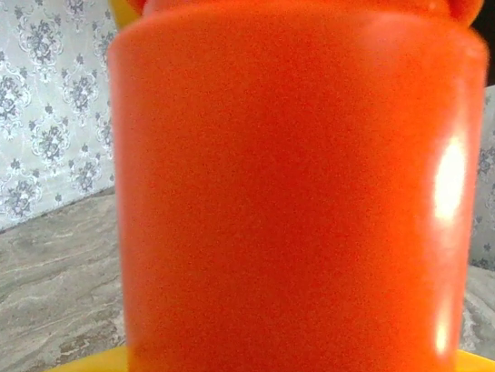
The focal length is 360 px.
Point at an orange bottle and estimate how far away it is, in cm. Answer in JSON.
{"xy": [296, 138], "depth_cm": 4.0}
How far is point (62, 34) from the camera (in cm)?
47.1
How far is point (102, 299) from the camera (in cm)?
37.3
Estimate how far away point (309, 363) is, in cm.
4.5
